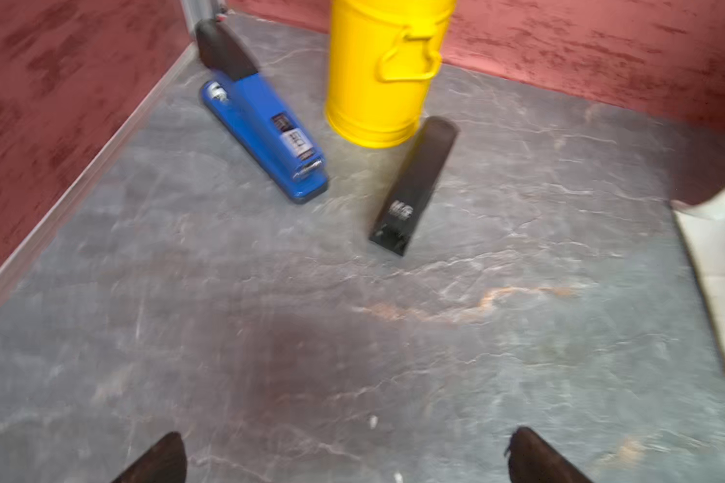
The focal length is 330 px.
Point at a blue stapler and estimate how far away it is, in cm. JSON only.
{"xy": [243, 100], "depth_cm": 24.5}
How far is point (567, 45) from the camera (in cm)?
36.3
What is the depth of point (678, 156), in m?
0.340
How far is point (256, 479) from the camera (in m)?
0.170
